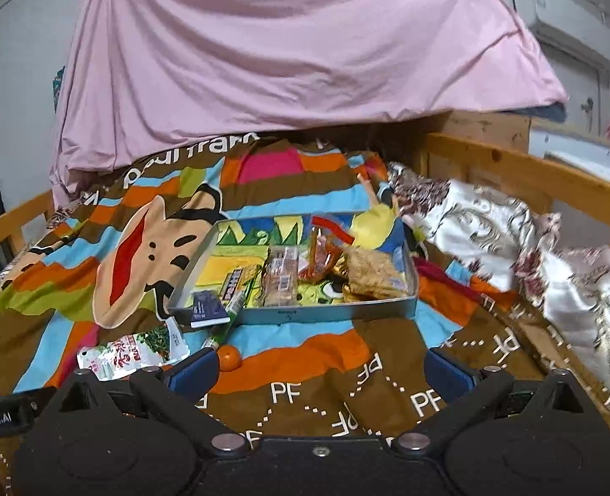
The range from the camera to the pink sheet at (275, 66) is seventy-two centimetres.
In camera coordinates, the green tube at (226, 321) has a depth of thirty-four centimetres.
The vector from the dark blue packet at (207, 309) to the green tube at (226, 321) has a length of four centimetres.
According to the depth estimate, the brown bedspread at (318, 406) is twenty-seven centimetres from the camera.
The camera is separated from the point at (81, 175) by seventy-seven centimetres.
